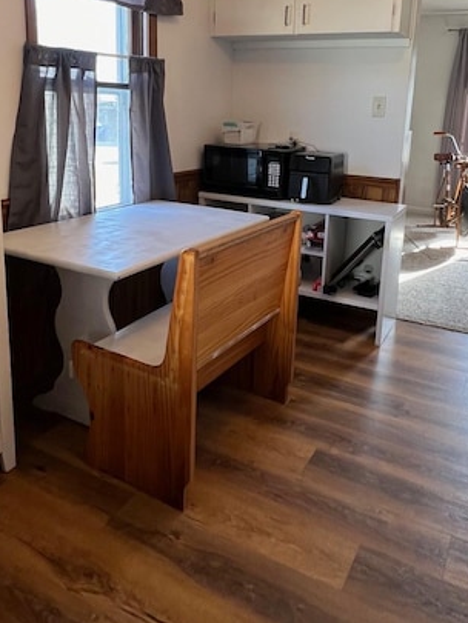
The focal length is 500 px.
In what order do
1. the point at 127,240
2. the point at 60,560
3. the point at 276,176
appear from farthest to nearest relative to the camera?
the point at 276,176, the point at 127,240, the point at 60,560

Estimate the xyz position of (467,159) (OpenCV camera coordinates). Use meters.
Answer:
(2.47, -1.65, 4.96)

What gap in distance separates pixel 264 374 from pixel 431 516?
2.87 ft

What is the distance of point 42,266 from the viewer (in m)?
2.22

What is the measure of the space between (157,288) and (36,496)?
1.27m

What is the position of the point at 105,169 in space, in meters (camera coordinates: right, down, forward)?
(-0.65, -0.75, 2.49)

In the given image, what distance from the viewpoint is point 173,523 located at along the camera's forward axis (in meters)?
1.77

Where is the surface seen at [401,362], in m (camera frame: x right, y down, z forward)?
(0.89, 0.23, 2.73)

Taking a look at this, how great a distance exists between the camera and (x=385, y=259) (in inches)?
107

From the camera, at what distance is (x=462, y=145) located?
5598mm

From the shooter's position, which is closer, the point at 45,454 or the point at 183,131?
the point at 45,454

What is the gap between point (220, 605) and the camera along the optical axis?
1.53m

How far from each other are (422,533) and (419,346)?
1343mm

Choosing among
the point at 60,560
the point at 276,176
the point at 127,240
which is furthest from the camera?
the point at 276,176

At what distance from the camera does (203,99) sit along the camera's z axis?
118 inches

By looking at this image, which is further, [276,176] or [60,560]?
[276,176]

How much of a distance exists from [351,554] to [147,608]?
1.99ft

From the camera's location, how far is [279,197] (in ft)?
9.42

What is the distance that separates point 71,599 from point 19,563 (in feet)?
0.69

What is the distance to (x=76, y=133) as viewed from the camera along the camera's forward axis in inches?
84.9

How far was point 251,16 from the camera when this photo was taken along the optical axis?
268 cm

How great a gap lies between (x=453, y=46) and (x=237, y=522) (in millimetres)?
5784
